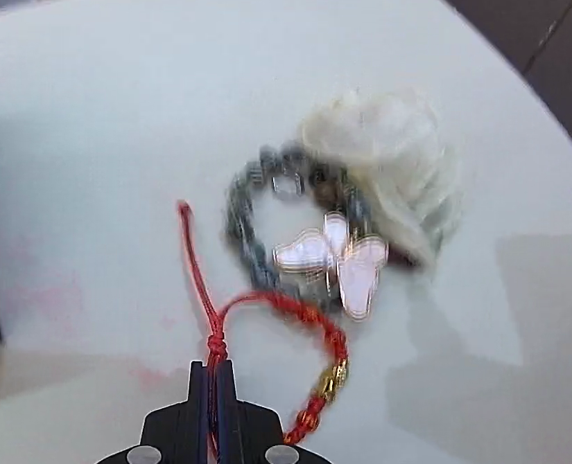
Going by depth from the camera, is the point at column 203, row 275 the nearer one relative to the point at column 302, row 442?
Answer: no
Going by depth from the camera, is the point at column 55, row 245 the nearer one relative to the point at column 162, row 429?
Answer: no
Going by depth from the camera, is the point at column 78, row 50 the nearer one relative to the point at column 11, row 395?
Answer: no
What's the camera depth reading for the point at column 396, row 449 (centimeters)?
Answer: about 13.1 centimeters
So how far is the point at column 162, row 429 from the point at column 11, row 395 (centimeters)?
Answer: about 6.4 centimeters
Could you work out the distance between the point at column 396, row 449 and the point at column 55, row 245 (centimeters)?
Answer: about 14.1 centimeters
